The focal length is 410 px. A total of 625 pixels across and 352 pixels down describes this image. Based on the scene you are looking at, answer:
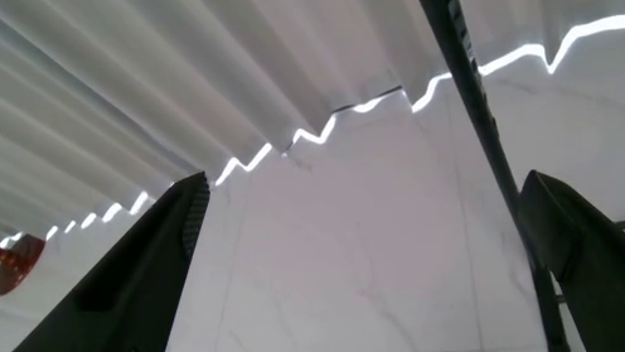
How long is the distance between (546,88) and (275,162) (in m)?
0.943

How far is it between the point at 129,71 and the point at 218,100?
284 mm

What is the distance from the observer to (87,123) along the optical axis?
148.8 cm

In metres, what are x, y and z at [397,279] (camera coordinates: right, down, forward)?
(0.223, 0.271, 1.054)

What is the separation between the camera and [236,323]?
4.143 ft

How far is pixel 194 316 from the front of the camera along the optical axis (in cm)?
137.4

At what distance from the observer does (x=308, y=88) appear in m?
1.427

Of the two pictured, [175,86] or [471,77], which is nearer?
[471,77]

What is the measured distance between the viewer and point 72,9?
3.816ft

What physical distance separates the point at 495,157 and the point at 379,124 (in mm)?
867

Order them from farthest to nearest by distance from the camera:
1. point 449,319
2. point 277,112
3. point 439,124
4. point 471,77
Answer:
point 277,112, point 439,124, point 449,319, point 471,77

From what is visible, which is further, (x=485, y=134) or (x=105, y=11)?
(x=105, y=11)

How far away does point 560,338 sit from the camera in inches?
30.08

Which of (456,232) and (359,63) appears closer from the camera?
(456,232)

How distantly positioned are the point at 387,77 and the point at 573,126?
1.887 ft

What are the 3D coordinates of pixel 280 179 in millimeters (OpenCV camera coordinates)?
(-117, 14, 1511)

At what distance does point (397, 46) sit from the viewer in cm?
123.1

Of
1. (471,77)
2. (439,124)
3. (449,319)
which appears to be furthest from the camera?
(439,124)

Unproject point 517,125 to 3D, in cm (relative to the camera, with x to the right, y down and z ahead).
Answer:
(57.3, -14.2, 112.3)

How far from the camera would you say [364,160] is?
134.6 cm

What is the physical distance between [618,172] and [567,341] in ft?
1.365

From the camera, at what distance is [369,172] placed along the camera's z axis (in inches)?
51.62

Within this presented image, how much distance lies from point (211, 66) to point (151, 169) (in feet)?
2.025
